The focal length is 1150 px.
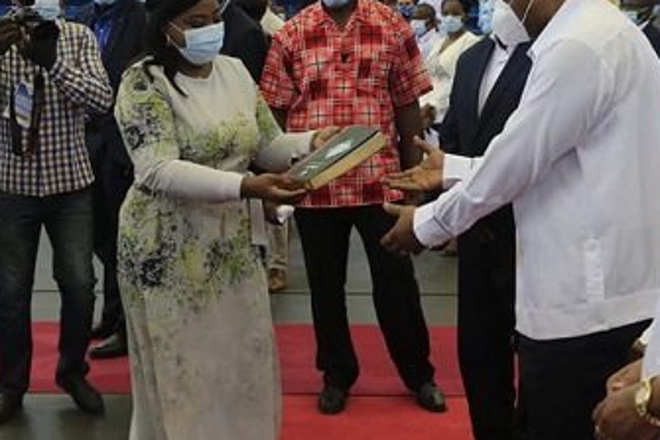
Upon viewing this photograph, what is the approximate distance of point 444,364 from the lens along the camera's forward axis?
5.04m

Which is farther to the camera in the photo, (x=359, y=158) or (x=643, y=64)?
(x=359, y=158)

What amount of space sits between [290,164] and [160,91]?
1.58 feet

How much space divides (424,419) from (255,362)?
1300 millimetres

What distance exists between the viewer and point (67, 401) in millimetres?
4489

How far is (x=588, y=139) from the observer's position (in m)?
2.53

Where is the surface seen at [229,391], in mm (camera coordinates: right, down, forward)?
(-276, 471, 3168)

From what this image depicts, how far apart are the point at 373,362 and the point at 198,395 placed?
201cm

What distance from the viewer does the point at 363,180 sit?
427cm

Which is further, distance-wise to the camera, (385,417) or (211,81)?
(385,417)

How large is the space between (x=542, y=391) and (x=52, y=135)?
83.5 inches

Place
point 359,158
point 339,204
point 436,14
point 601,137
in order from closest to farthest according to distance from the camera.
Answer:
point 601,137, point 359,158, point 339,204, point 436,14

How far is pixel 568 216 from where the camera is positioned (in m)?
2.55

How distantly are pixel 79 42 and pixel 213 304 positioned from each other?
1.41 metres

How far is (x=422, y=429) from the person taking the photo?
13.9ft

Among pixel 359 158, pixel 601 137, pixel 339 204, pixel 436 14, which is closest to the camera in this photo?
pixel 601 137

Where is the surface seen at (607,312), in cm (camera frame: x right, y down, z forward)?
(60, 20, 255)

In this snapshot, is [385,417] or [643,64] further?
[385,417]

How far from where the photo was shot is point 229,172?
10.1 feet

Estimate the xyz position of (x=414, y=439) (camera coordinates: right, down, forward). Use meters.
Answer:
(0.30, 0.77, 4.14)

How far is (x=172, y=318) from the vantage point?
309 cm

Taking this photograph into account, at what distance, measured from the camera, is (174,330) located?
122 inches

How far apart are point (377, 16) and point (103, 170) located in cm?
136
